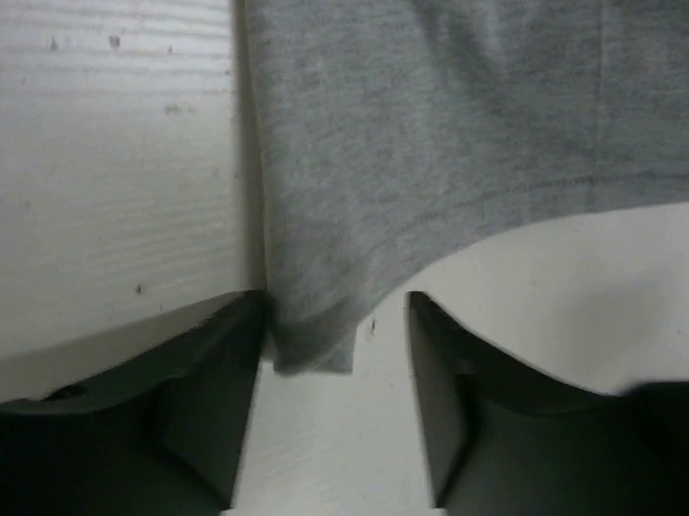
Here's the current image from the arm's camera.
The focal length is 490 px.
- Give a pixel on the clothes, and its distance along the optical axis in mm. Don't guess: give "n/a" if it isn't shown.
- (315, 334), 162 millimeters
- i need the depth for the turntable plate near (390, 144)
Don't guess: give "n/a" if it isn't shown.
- n/a
